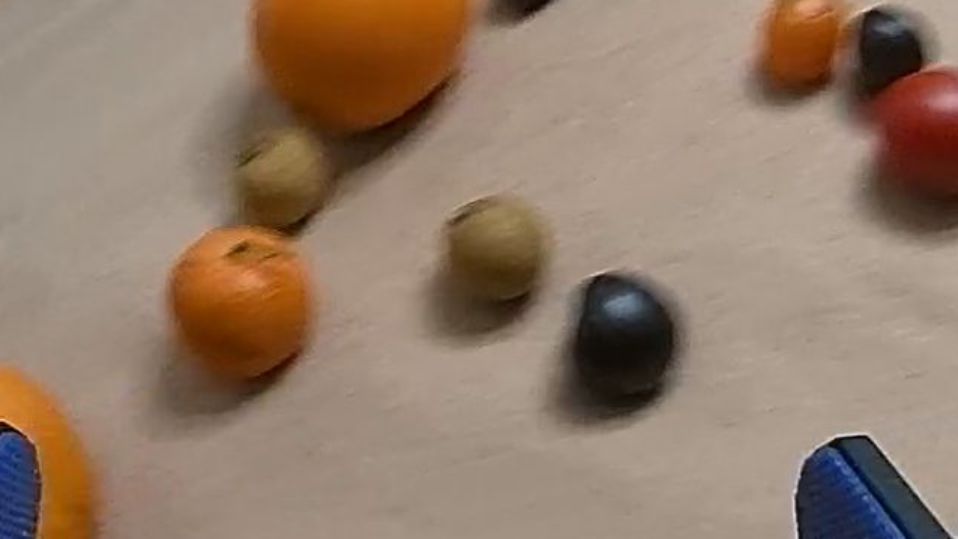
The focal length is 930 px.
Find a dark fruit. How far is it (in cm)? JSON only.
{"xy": [625, 335], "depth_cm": 18.6}
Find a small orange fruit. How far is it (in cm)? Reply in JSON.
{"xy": [241, 287], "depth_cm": 21.1}
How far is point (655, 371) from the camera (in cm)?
18.7
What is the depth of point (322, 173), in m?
0.26
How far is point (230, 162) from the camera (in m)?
0.28
